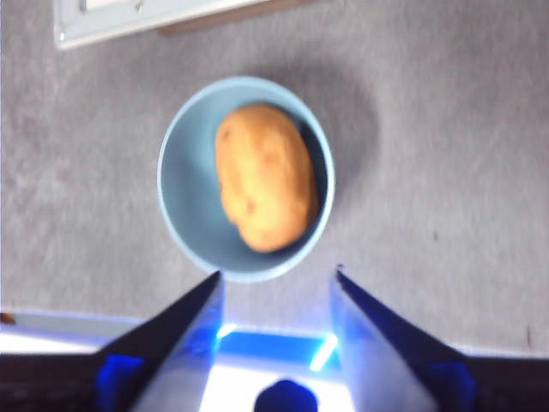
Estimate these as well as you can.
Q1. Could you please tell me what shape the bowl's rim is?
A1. Round, roughly circular

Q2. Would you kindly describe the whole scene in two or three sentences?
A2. A blue bowl sits on a mottled grey surface, seen from above, with a lumpy, orange-brown object resembling a potato inside it. The blurry jaws of a gripper reach in from the bottom, where there is a bright white and blue glow. Part of a pale-framed object is visible at the top left.

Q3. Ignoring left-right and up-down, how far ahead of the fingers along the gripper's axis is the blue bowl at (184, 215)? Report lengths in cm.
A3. 12.7

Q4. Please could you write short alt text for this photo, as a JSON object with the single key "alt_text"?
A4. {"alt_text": "Overhead view of a blue bowl holding a potato-like object on a grey surface, with a gripper at the bottom edge."}

